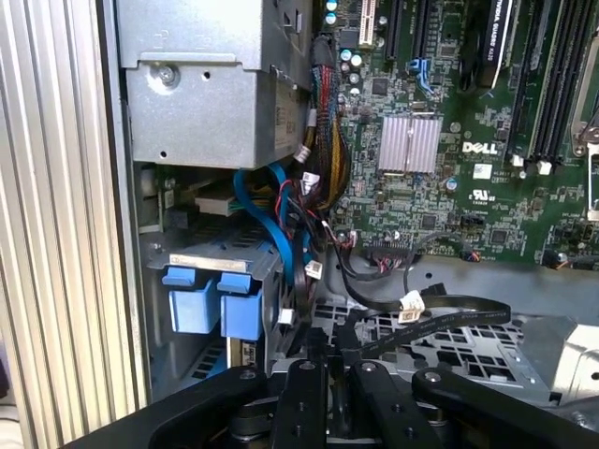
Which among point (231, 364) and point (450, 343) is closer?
point (231, 364)

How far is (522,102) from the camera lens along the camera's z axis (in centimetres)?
26.5

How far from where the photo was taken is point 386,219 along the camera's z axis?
0.31 m

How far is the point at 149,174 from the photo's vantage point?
20.0cm

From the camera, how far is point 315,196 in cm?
25.8

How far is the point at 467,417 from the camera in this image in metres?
0.09

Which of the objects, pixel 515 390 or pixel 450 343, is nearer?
pixel 515 390

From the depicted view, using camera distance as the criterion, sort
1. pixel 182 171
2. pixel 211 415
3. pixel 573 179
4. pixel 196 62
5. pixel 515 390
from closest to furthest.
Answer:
1. pixel 211 415
2. pixel 196 62
3. pixel 182 171
4. pixel 515 390
5. pixel 573 179

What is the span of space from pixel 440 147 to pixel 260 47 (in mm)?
185

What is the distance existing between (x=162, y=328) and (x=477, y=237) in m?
0.25

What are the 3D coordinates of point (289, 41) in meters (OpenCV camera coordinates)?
(-0.006, -0.104, 0.204)

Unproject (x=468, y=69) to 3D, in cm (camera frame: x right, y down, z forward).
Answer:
(10.7, -10.1, 23.2)

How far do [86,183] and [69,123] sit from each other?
6.1 cm

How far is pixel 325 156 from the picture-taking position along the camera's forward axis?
234mm

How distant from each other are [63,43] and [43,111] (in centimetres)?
7.0

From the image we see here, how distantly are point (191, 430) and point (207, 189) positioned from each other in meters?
0.18

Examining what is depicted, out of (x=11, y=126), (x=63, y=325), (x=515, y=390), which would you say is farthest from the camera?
(x=63, y=325)

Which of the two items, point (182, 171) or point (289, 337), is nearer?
point (182, 171)

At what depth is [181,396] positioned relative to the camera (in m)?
0.10

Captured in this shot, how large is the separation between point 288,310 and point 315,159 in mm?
120

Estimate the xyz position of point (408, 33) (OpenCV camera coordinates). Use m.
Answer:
(0.080, -0.145, 0.272)

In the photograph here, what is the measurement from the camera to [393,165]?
0.29m

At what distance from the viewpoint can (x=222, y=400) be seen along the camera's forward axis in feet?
0.32
